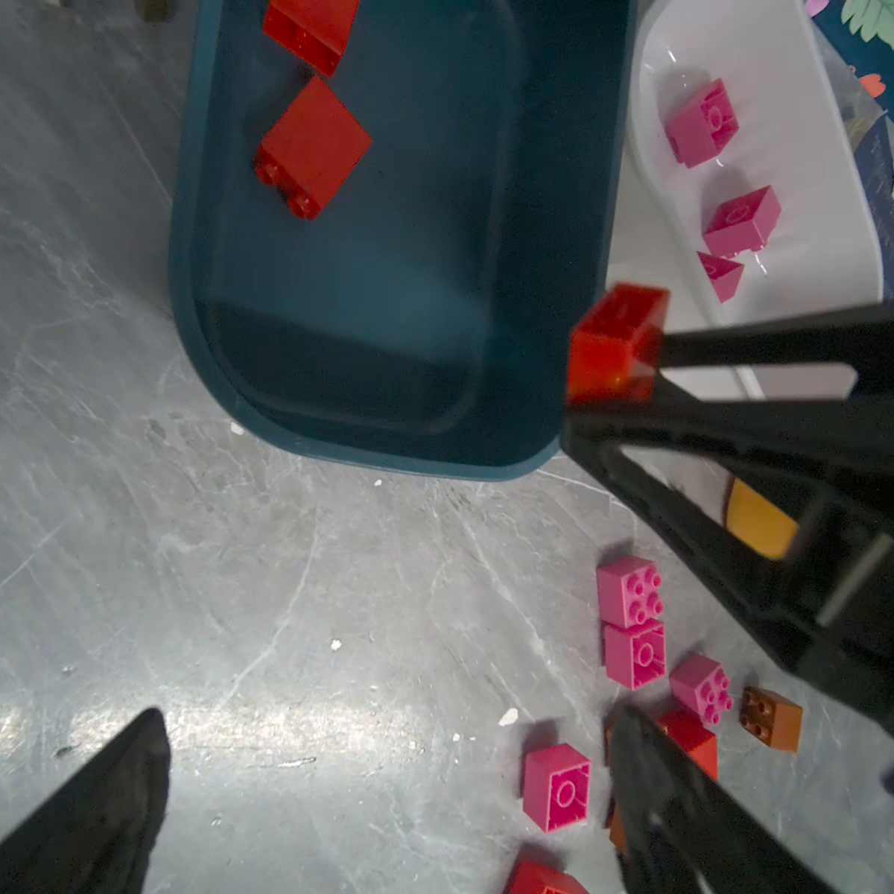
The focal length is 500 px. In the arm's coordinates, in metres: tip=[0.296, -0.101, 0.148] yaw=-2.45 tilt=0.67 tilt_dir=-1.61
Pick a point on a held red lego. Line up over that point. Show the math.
Held red lego: pixel (614, 348)
Spot straight below the gripper: (254, 579)
Offset right in the picture ~ 0.057 m
Offset up in the picture ~ 0.074 m
Picture right, in the arm's axes = (cos(yaw), sin(yaw)) = (cos(-2.45), sin(-2.45)) = (-0.770, -0.638)
Picture up, in the arm's axes = (-sin(yaw), cos(yaw)) = (0.638, -0.770)
Move = offset right * picture right + offset up * picture up = 0.057 * (-0.770, -0.638) + 0.074 * (0.638, -0.770) = (0.003, -0.093) m
New position = tip + move = (0.296, -0.101) + (0.003, -0.093) = (0.299, -0.194) m
Distance to move = sqrt(0.003**2 + (-0.093)**2) = 0.093 m
Lined up to begin with (within 0.02 m)? 0.093 >= 0.02, so no
